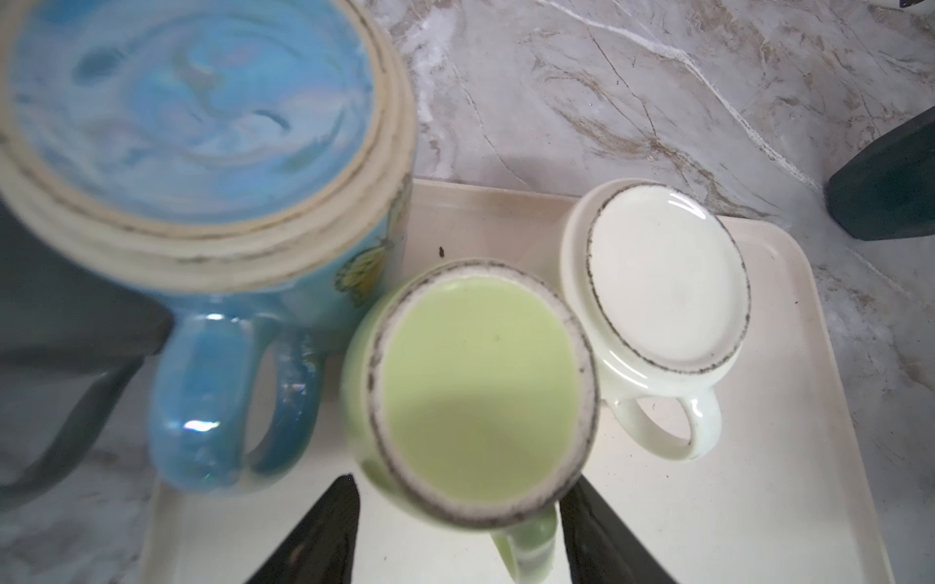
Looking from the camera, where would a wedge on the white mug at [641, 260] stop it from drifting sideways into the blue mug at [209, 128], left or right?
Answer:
left
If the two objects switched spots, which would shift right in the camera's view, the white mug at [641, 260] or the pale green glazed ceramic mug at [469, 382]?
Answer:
the pale green glazed ceramic mug
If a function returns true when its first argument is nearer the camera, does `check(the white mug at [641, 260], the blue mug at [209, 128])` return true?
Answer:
no
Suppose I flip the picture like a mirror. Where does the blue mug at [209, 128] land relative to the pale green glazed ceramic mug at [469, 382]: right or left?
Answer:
right
